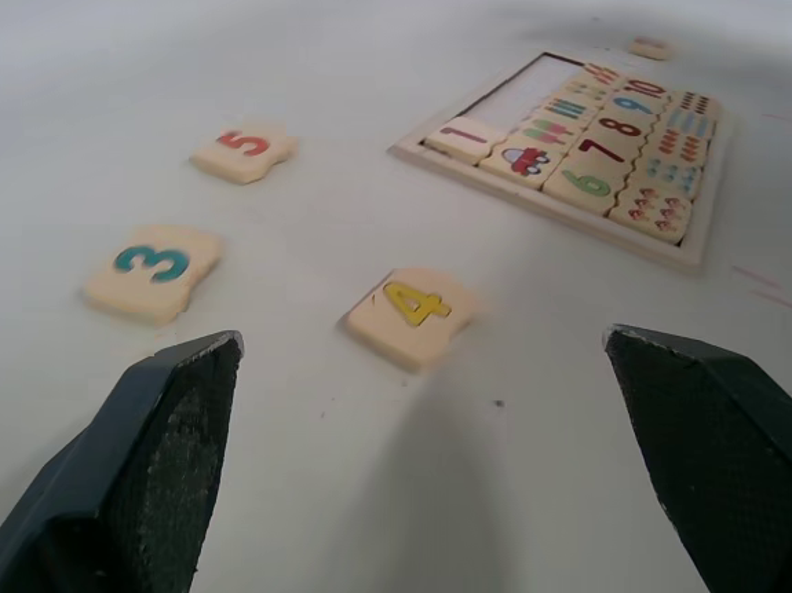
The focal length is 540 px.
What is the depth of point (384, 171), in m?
0.217
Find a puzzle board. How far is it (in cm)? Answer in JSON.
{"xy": [612, 153], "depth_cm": 25.1}
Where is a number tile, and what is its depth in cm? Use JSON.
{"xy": [244, 153], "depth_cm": 21.0}
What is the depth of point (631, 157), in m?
0.251
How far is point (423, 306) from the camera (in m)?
0.160
